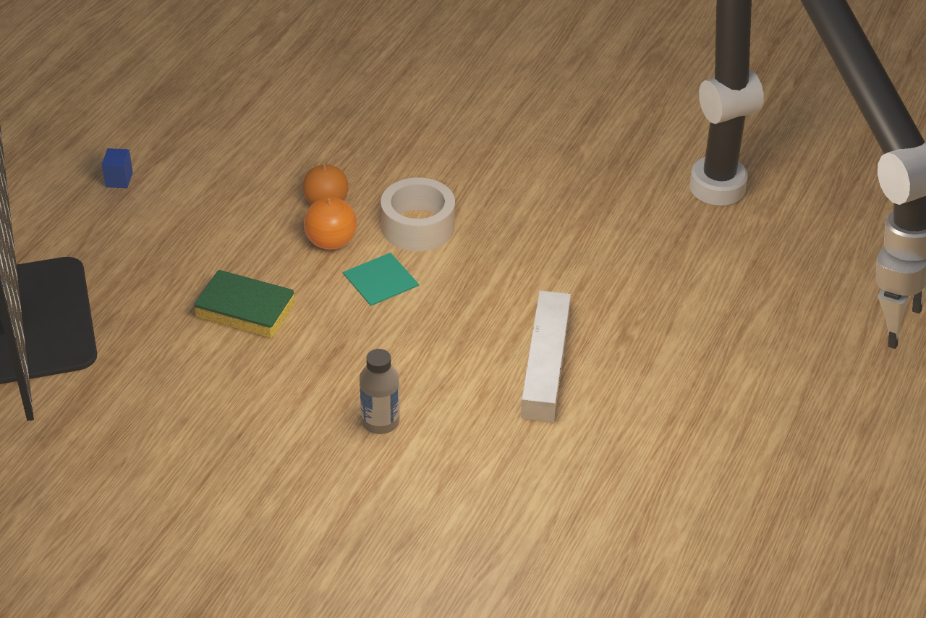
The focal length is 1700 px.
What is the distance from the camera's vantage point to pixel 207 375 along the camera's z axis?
221.0 centimetres

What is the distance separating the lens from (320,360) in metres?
2.23

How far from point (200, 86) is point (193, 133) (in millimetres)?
119

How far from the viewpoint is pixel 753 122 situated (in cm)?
261.3

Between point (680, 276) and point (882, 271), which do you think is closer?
point (882, 271)

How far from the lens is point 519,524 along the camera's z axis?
2038 millimetres

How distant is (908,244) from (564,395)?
47.4cm

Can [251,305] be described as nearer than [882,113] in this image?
No

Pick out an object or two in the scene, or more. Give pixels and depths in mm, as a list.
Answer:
- bottle (379, 393): 2088 mm
- sponge (244, 303): 2271 mm

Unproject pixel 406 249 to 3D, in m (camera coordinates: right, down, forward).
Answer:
(-0.080, -0.084, 2.390)

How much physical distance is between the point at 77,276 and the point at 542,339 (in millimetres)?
649

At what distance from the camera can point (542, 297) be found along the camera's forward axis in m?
2.27

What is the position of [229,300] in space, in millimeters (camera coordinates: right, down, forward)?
(-313, -11, 2275)

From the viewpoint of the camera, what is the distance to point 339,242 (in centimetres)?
235.9

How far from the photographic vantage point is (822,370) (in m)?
2.23

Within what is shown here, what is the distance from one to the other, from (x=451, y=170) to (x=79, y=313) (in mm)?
593

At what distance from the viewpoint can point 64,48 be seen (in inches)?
107.57

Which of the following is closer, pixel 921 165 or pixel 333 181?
pixel 921 165
